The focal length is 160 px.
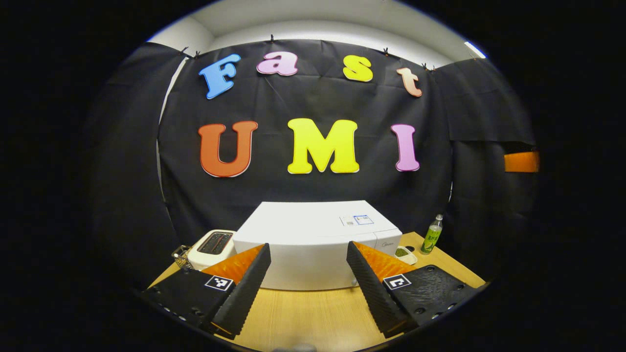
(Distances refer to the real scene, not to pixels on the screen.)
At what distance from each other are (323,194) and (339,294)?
50.4 centimetres

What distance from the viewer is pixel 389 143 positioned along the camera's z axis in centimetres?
73.3

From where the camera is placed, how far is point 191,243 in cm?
63.3

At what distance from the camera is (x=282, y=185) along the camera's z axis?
703mm

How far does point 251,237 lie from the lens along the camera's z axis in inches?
11.53

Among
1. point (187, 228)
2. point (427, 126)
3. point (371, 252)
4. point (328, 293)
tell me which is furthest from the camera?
point (427, 126)

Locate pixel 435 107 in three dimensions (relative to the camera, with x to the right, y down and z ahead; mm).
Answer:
(792, -514, 665)

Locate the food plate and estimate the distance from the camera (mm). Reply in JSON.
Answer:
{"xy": [405, 252], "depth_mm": 491}

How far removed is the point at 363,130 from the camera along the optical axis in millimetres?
730

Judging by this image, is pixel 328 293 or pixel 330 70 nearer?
pixel 328 293

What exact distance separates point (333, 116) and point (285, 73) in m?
0.380

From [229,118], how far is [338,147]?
1.806 ft

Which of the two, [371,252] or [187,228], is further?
[187,228]

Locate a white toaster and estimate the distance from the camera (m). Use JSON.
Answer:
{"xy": [212, 246], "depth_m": 0.345}

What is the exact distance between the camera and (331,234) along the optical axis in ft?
1.044

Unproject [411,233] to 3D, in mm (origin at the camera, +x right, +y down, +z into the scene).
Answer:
(516, 329, 643)

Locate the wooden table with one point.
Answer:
[313,313]

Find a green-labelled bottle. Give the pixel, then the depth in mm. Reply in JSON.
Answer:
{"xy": [431, 234], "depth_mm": 431}

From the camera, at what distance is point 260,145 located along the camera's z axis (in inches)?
26.32

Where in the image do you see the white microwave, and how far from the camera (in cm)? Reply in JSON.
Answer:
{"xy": [313, 239], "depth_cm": 30.3}

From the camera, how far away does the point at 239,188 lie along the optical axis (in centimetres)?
65.7

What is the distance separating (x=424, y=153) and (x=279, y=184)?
2.717 ft
